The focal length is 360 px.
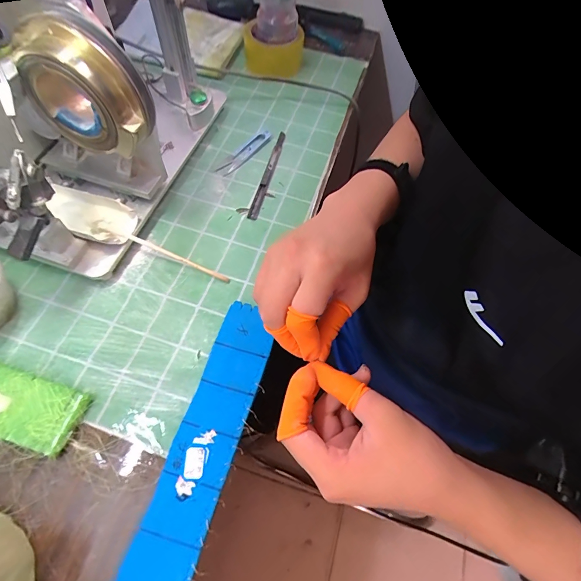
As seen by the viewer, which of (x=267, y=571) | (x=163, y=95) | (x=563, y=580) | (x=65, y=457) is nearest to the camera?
(x=563, y=580)

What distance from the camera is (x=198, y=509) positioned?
0.294 m

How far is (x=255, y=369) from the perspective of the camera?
350 mm

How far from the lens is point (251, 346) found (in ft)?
1.185

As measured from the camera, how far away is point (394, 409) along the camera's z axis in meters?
0.251

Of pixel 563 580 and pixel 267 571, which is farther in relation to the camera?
pixel 267 571

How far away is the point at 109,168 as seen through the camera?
41.8 cm

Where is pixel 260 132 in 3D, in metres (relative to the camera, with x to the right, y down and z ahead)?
(-0.044, -0.233, 0.524)

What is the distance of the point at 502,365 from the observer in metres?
0.262

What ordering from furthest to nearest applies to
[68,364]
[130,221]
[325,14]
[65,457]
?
1. [325,14]
2. [130,221]
3. [68,364]
4. [65,457]

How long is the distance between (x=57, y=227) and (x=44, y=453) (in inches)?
8.36

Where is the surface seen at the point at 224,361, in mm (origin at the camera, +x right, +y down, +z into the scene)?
(-66, 71, 353)

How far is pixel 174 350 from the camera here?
36.7 centimetres

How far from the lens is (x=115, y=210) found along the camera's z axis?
16.02 inches

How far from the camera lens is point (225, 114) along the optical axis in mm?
535

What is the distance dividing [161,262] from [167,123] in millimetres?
190

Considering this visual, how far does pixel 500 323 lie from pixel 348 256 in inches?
4.57

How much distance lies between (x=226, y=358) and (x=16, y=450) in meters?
0.194

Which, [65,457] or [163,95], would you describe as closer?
[65,457]

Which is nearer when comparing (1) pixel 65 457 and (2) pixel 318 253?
(2) pixel 318 253

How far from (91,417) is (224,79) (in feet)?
1.734

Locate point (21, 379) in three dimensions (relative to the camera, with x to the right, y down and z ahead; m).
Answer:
(-0.251, 0.084, 0.333)
